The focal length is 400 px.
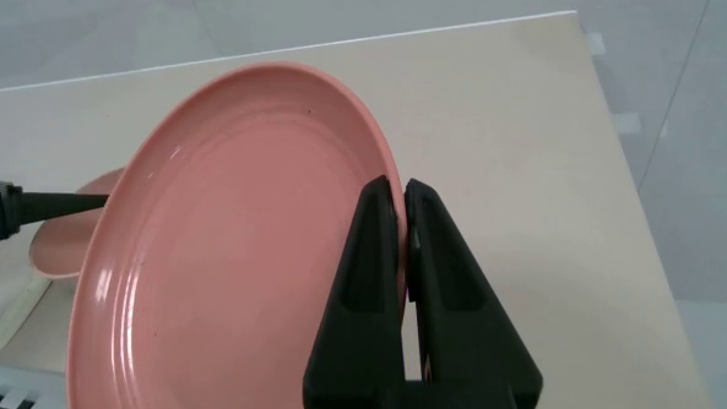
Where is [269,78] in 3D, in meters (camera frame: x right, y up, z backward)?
(-0.040, 0.053, -0.171)

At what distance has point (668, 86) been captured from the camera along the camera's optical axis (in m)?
0.628

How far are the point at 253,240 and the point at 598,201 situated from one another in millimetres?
300

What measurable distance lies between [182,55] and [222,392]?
825 millimetres

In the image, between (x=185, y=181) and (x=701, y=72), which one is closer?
(x=185, y=181)

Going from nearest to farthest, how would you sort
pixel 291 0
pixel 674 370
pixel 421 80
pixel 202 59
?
pixel 674 370 → pixel 421 80 → pixel 291 0 → pixel 202 59

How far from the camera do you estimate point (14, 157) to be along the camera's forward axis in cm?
69.3

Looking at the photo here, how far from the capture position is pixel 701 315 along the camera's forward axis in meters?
0.936

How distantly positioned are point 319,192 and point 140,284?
100mm

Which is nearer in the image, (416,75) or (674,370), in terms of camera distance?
(674,370)

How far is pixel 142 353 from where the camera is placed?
0.172m

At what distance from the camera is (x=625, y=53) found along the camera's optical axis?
60.4cm

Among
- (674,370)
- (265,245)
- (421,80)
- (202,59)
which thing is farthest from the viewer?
(202,59)

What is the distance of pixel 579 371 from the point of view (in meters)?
0.253

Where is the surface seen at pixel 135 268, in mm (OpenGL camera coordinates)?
(-107, -30, -188)

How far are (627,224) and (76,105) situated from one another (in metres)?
0.941

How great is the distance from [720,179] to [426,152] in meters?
0.671

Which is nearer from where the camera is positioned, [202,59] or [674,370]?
[674,370]

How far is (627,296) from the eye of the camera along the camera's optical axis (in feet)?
0.907

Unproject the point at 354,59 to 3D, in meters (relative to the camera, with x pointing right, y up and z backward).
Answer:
(-0.014, 0.230, -0.633)

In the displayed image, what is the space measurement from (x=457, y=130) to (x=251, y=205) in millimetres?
326

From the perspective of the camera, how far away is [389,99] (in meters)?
0.527

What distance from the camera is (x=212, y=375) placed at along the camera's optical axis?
0.153 metres
